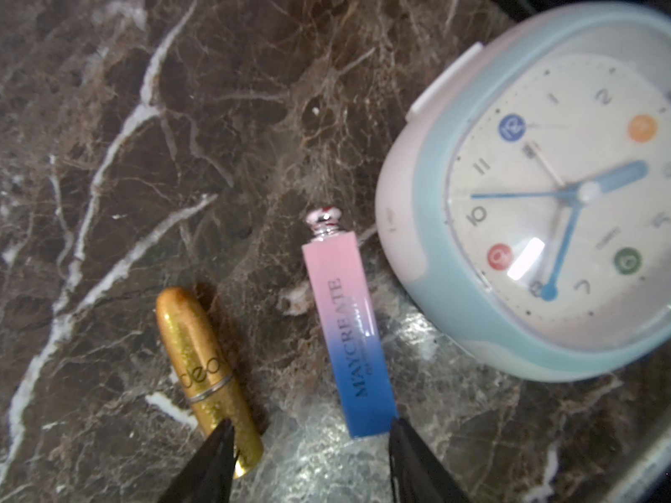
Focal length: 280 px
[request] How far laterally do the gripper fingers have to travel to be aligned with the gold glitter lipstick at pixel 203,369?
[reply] 42mm left
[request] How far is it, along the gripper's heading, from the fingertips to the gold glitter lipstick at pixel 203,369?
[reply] ~15mm
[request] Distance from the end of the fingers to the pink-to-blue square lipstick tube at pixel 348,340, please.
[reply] ~25mm
